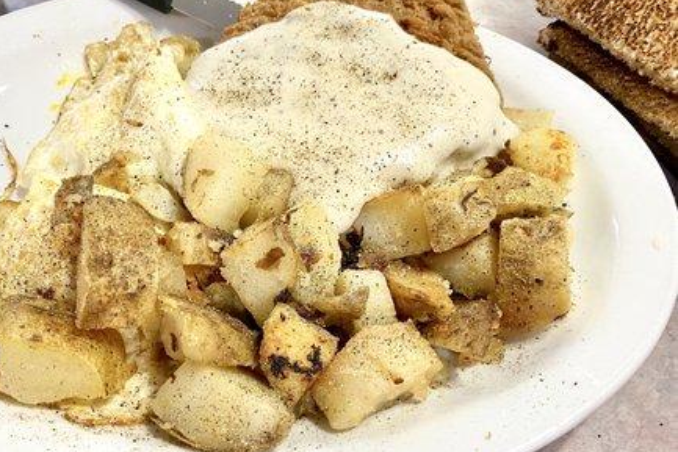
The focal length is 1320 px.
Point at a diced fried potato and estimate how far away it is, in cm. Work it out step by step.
Pixel: (221, 410)
Edge pixels: (155, 396), (290, 426)
Size in pixels = sqrt((290 - 155)^2 + (426 - 396)^2) = 138 px
Physical size: about 4.3 cm
Depth = focal length * physical size / size in pixels = 1320 * 4.3 / 138 = 41.1 cm
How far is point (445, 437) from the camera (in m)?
0.415
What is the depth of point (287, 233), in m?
0.442
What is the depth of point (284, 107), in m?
0.502
